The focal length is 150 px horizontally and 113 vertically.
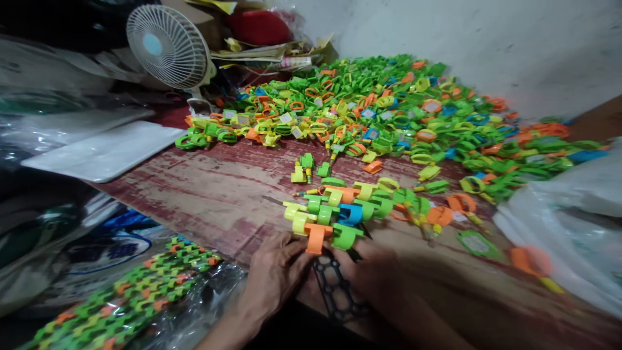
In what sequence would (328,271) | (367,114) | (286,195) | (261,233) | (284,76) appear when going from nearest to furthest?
(328,271) → (261,233) → (286,195) → (367,114) → (284,76)

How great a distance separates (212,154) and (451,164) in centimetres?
75.0

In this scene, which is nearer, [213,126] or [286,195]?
[286,195]

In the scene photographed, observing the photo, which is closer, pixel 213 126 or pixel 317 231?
pixel 317 231

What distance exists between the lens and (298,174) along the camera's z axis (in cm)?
35.3

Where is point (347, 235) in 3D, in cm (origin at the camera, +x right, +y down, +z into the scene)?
(4.7, 9.0, 17.2)

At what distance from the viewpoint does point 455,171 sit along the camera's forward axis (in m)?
0.482

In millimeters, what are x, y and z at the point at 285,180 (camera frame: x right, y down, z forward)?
(-52, 15, 380)

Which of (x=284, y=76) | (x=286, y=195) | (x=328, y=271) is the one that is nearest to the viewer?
(x=328, y=271)

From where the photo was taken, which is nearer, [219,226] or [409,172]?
[219,226]

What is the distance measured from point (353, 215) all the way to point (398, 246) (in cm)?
17.3

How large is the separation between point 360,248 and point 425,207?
0.726 ft

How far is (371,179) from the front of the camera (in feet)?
1.350

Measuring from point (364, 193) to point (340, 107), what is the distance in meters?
0.523

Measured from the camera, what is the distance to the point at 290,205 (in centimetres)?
20.4

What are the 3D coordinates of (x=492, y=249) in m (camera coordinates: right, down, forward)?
(0.330, 0.174, 0.269)

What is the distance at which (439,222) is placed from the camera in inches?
11.88

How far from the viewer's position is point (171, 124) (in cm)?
54.2

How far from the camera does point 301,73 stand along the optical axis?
69.7cm

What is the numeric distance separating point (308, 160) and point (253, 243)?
263mm

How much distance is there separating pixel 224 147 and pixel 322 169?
30.7cm

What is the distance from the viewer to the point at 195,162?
0.397 m

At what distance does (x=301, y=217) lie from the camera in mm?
187
